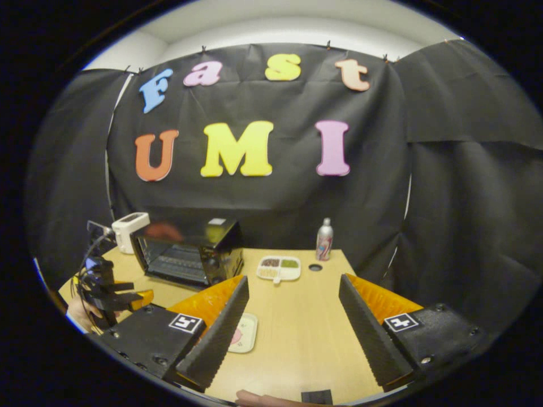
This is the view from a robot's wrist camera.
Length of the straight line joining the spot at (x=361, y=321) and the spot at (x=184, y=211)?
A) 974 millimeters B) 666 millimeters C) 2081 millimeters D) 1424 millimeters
A) 974 millimeters
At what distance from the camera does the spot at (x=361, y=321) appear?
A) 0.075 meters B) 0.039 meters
A) 0.075 meters
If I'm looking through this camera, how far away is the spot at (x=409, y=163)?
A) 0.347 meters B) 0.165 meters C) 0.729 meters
C) 0.729 meters
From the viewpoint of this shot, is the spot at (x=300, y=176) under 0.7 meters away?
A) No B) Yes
A) No
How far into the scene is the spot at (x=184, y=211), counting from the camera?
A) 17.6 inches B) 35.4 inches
B) 35.4 inches
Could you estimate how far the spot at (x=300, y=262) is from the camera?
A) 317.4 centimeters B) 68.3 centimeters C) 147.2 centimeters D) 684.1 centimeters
B) 68.3 centimeters
